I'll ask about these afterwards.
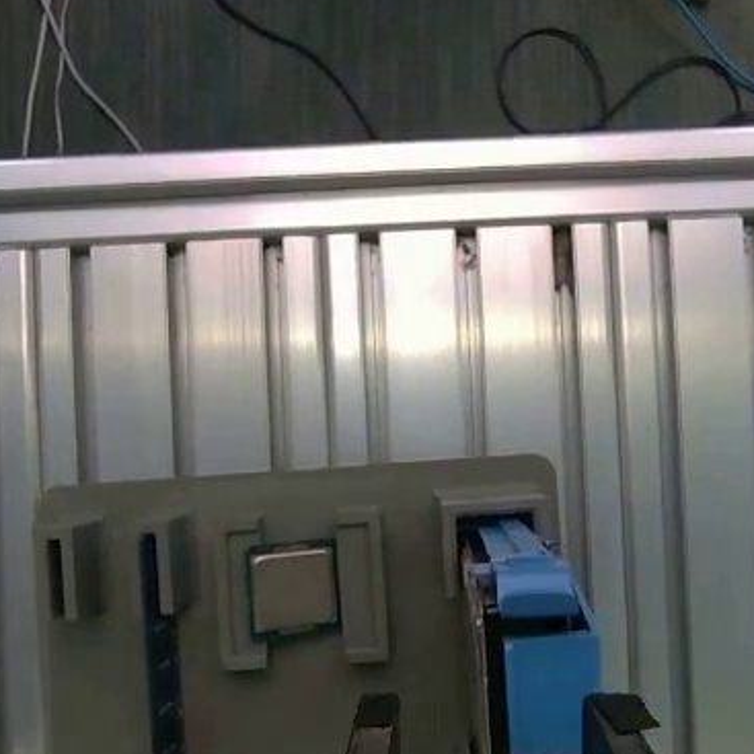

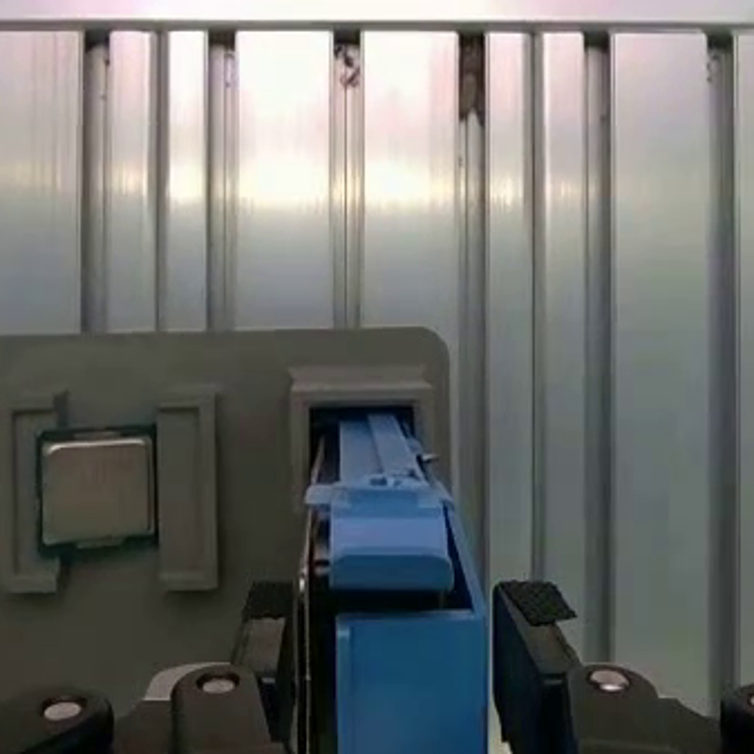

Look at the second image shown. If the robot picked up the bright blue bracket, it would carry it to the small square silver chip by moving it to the left in the frame.
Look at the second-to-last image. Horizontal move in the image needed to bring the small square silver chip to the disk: right.
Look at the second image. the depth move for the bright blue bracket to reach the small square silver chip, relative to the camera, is farther
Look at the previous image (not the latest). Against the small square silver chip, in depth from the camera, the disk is closer.
